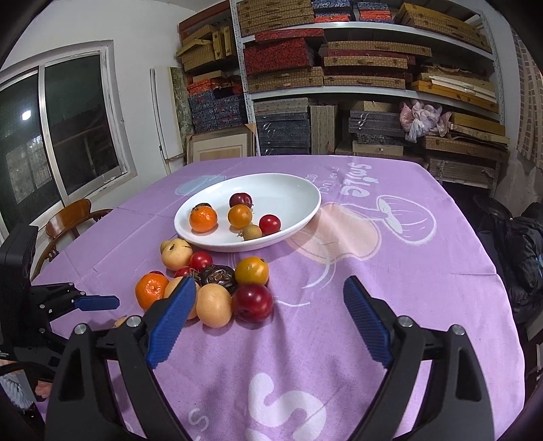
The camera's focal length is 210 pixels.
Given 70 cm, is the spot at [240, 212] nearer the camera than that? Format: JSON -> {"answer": true}
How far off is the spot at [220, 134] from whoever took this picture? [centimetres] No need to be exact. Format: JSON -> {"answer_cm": 145}
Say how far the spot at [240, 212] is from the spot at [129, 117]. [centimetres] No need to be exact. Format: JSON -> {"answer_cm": 148}
